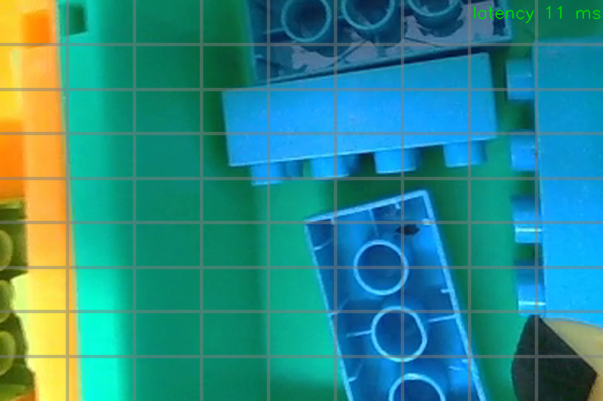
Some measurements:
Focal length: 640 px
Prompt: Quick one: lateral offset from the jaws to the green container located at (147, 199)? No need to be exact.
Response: It's 2 cm to the left.

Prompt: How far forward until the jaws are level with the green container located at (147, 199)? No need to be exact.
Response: Roughly 4 cm ahead of the tips.

